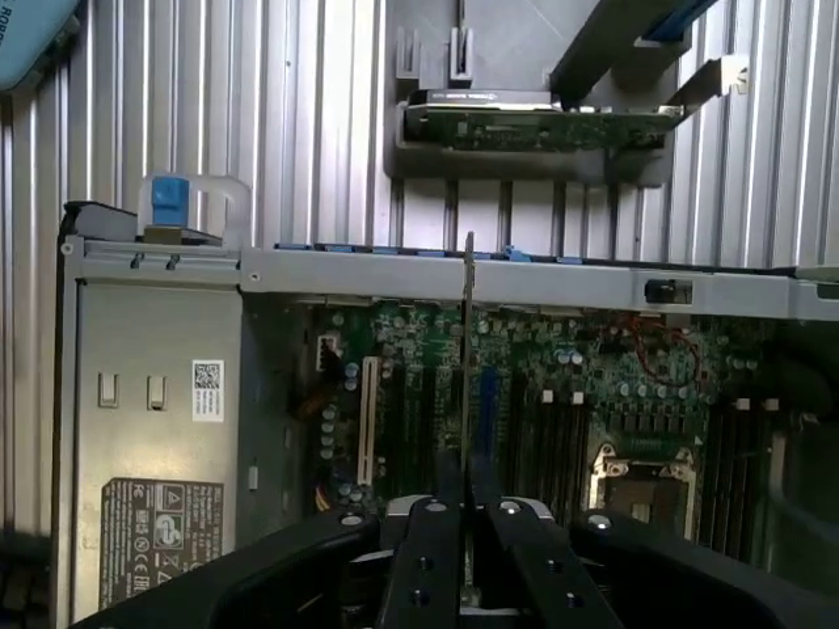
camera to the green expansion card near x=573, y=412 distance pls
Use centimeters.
36.0 centimeters
